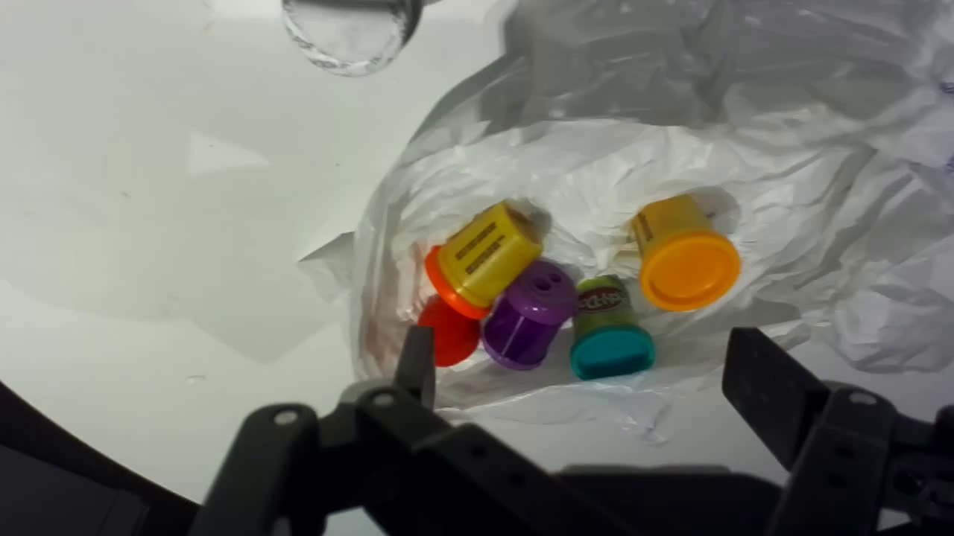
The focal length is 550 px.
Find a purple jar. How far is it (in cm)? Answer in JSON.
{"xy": [528, 317], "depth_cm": 32.2}
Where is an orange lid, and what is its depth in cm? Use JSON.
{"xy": [689, 269], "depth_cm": 29.0}
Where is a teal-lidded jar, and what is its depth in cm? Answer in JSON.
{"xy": [613, 351], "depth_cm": 32.7}
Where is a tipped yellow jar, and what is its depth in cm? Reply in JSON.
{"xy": [489, 253], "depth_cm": 29.7}
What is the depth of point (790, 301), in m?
0.323
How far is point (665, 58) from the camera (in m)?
0.220
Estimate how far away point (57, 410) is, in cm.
44.9
